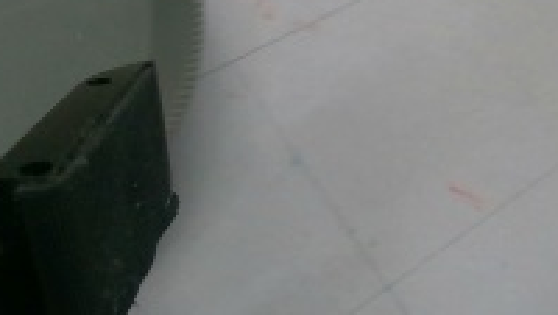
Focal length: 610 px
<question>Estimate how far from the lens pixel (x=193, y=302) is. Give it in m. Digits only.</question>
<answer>0.179</answer>
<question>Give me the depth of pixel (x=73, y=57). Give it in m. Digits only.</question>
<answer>0.208</answer>
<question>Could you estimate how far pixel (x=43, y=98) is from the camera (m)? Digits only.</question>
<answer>0.202</answer>
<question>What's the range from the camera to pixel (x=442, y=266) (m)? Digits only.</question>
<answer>0.186</answer>
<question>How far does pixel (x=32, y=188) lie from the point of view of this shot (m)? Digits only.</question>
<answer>0.075</answer>
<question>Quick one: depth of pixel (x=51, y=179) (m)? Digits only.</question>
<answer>0.076</answer>
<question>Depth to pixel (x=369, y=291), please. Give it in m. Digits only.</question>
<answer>0.182</answer>
